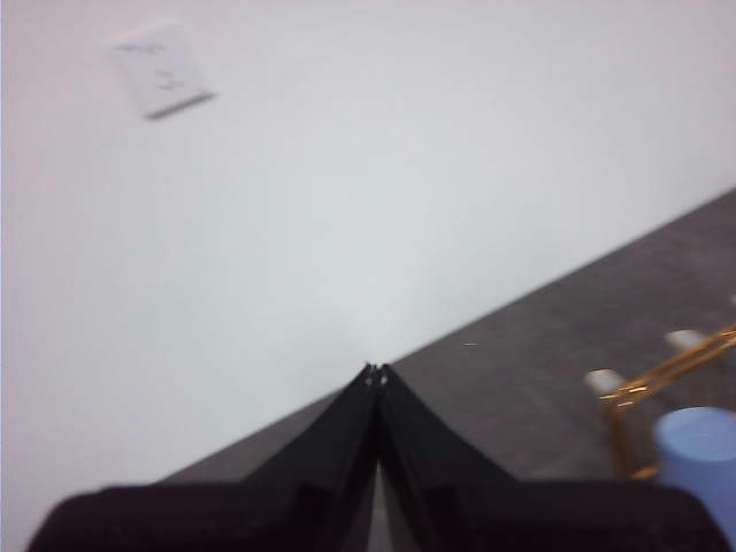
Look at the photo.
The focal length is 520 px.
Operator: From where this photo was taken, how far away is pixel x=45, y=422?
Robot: 0.707 metres
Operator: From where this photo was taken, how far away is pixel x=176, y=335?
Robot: 0.731 metres
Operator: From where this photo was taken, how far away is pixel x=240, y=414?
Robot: 0.793 metres
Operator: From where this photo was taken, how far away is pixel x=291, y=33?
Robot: 0.678 metres
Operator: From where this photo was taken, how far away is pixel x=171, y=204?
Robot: 0.689 metres
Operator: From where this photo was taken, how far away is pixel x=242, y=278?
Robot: 0.741 metres
